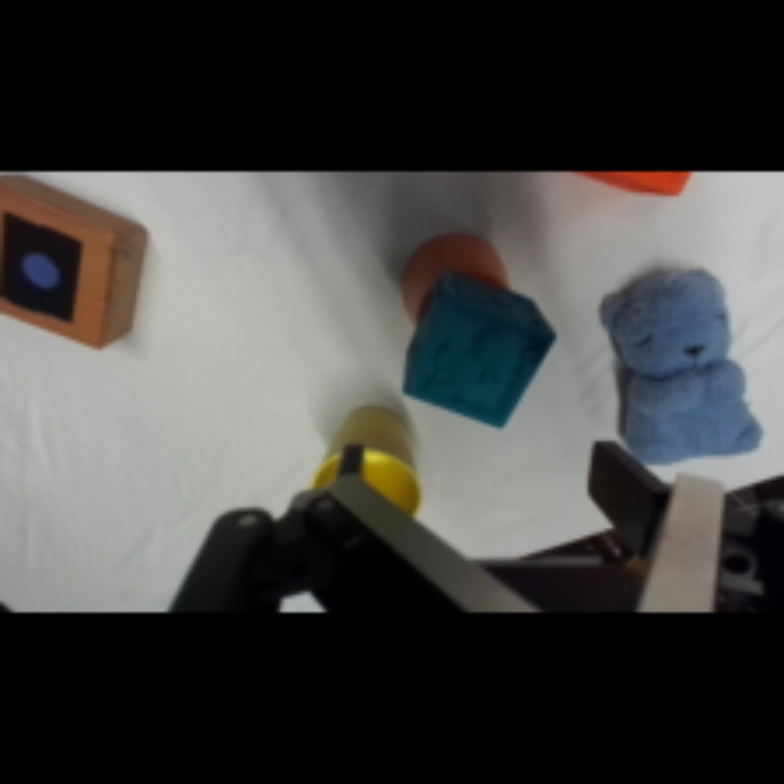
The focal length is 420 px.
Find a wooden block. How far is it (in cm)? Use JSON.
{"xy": [68, 267], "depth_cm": 27.8}
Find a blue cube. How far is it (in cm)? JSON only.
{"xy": [477, 348], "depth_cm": 19.0}
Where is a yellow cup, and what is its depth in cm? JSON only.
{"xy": [362, 425], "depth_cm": 32.3}
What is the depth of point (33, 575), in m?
0.454
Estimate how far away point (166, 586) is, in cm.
45.5
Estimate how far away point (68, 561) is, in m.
0.443
